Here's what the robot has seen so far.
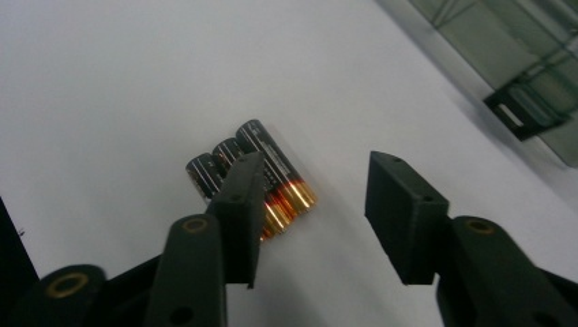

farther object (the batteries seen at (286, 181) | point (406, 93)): Point (406, 93).
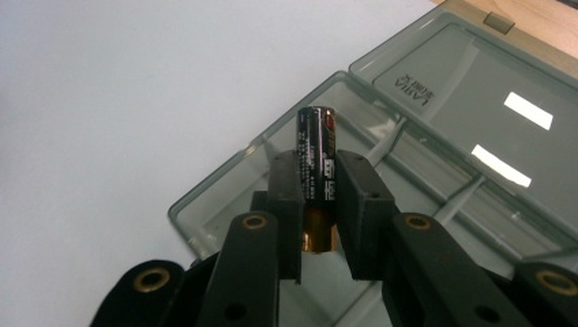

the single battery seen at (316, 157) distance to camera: 10.0 cm.
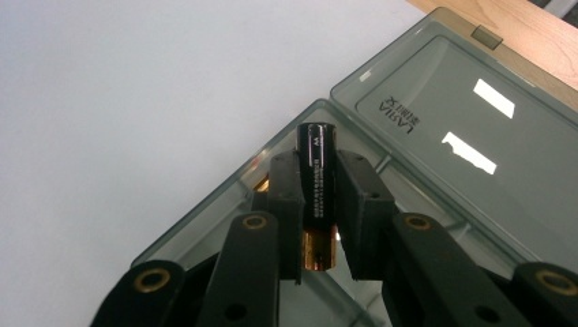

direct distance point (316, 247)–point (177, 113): 15.2 cm.
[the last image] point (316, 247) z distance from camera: 9.8 cm.
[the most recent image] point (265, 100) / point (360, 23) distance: 10.1 cm.
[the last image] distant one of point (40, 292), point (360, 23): Point (360, 23).
